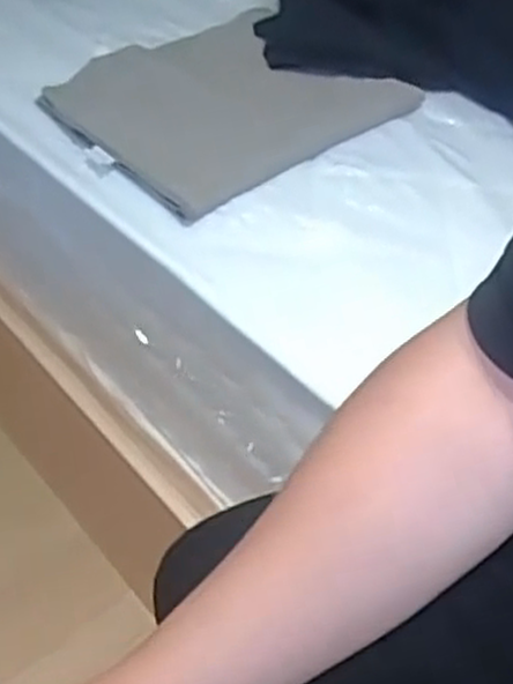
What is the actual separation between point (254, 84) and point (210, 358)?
0.29m

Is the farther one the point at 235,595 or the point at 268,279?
the point at 268,279

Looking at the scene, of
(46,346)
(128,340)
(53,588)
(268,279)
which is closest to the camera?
(268,279)

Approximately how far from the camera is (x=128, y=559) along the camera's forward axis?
97.3 centimetres

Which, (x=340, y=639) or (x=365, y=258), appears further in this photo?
(x=365, y=258)

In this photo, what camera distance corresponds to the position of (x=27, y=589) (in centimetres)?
103.7

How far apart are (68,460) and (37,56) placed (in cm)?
45.0

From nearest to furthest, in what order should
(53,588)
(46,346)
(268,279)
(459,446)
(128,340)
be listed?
(459,446), (268,279), (128,340), (46,346), (53,588)

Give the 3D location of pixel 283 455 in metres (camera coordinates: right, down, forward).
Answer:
(0.022, 0.089, 0.693)

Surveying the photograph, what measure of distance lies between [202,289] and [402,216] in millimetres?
189

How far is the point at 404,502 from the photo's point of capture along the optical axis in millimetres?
375

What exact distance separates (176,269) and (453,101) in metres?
0.35

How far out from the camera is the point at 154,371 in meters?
0.79

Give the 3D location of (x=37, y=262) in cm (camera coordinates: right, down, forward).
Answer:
(-21.3, -7.8, 86.4)

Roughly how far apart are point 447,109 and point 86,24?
39.2cm

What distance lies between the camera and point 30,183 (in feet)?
2.60

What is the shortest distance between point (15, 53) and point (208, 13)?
207 millimetres

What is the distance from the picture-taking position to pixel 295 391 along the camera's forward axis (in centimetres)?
64.5

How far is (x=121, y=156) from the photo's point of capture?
76.0 centimetres

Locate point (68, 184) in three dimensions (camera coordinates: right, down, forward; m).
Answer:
(-0.159, -0.134, 0.751)

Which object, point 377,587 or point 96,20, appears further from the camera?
point 96,20

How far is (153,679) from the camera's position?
392mm

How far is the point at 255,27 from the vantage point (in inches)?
35.19
